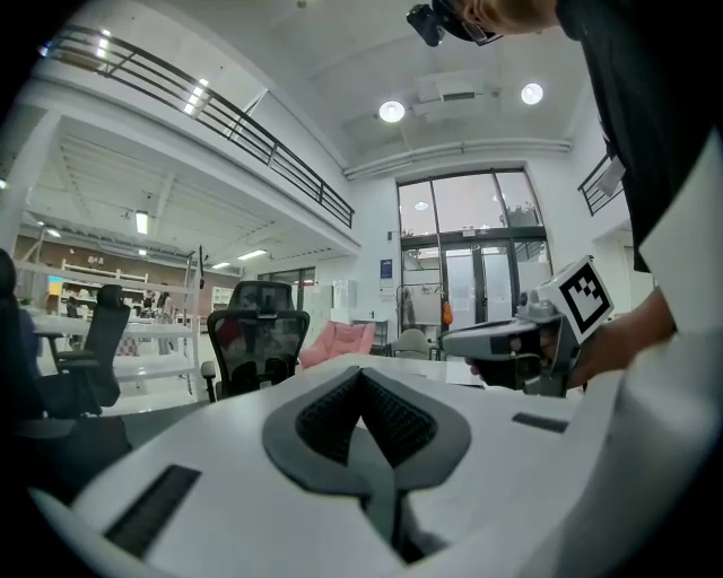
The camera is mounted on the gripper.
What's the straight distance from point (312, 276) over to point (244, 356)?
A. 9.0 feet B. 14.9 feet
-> B.
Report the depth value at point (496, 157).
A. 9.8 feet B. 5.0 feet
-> A.
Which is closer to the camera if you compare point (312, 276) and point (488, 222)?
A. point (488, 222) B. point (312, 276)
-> A.
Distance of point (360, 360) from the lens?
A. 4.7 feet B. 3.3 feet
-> B.
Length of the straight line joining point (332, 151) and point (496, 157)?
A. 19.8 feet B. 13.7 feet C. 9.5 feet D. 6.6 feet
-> B.
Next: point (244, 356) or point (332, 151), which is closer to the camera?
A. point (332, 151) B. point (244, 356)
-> B.
